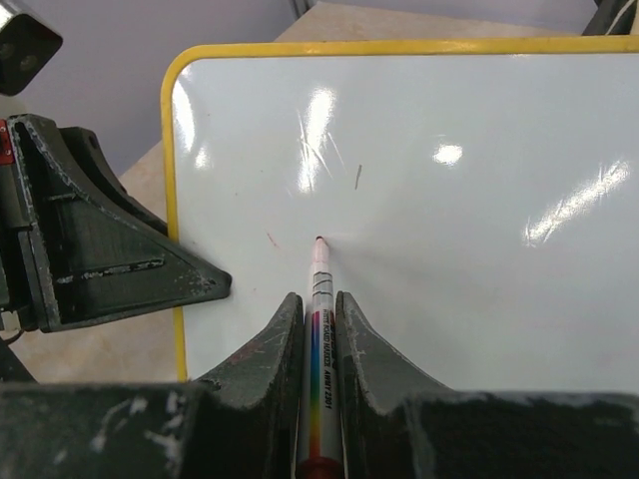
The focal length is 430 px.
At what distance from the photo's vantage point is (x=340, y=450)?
0.089m

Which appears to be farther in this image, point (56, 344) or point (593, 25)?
point (56, 344)

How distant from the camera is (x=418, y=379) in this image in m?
0.078

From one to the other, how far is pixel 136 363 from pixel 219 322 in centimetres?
23.0

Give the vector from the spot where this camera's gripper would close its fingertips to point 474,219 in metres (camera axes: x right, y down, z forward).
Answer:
(0.063, -0.030, 0.028)

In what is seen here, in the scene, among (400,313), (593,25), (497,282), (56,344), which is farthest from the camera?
(56,344)

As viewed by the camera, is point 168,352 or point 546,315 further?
point 168,352

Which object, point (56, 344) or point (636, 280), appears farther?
point (56, 344)

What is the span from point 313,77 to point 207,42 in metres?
0.594

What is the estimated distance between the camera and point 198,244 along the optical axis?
231 millimetres

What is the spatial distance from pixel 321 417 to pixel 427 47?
14.3 centimetres

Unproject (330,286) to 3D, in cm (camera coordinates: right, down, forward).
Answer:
(0.4, 1.7, 15.6)

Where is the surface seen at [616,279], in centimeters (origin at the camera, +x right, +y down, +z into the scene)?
(11.5, 1.6, 16.2)

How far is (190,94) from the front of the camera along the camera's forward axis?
212 mm

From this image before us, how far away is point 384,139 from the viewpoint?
18.4 centimetres

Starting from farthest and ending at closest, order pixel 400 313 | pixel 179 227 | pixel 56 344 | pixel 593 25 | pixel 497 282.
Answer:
1. pixel 56 344
2. pixel 593 25
3. pixel 179 227
4. pixel 400 313
5. pixel 497 282

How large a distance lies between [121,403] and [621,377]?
0.650ft

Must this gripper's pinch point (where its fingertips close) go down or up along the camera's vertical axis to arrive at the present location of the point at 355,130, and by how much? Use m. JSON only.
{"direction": "up", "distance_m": 0.069}

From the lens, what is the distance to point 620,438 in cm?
3.1

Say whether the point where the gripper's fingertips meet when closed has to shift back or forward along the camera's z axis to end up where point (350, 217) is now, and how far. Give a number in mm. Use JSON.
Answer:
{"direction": "forward", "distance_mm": 50}

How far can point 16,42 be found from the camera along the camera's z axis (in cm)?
20.1

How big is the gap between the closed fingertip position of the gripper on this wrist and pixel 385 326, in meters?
0.067

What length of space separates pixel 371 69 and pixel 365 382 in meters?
0.143

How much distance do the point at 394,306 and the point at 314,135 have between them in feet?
0.288

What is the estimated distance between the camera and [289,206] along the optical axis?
0.693 feet

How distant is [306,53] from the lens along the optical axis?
0.191 m

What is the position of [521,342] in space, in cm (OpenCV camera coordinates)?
(8.7, 4.5, 18.2)
